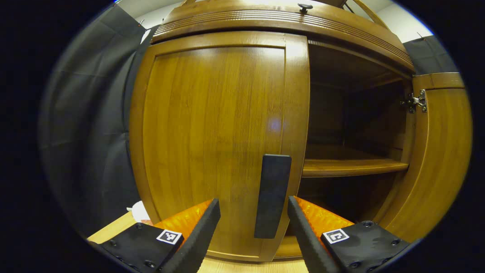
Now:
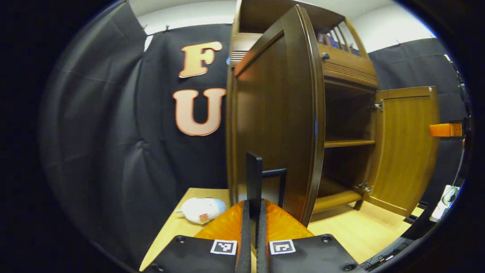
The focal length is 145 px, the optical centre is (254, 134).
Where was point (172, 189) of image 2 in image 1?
hidden
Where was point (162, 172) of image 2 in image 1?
hidden
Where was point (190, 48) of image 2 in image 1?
hidden
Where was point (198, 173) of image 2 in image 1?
hidden
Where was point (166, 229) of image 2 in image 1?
[118, 221]
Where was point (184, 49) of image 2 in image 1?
hidden
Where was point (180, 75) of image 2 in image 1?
hidden
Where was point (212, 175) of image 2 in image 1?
hidden
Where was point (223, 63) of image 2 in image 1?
hidden
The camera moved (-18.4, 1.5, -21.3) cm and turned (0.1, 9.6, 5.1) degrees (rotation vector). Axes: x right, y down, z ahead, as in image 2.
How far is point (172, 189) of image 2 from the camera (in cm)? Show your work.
In image 1: hidden, so can't triangulate
Depth ≈ 85.1 cm
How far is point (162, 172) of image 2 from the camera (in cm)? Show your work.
In image 1: hidden, so can't triangulate
Depth ≈ 81.8 cm
